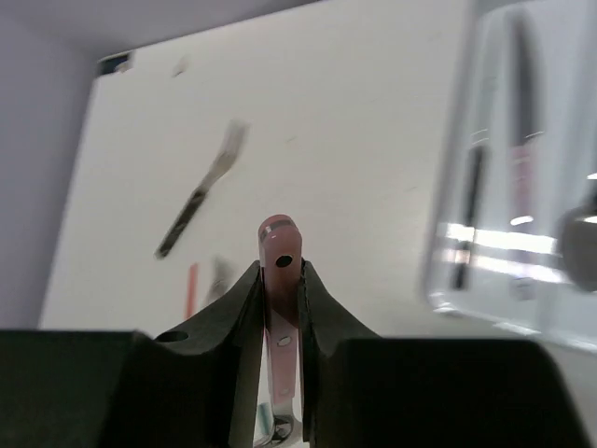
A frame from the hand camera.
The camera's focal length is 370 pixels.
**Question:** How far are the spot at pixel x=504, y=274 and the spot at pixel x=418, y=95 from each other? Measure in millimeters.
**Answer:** 176mm

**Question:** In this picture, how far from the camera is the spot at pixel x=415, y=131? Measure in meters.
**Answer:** 0.333m

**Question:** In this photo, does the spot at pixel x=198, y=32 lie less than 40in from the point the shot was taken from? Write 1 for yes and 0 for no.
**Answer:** 1

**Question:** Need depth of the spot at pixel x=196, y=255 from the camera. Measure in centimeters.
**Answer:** 46.8cm

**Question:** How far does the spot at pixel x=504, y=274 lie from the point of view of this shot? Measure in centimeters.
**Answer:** 27.4cm

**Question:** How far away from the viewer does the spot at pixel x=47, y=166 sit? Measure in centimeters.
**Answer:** 68.9cm

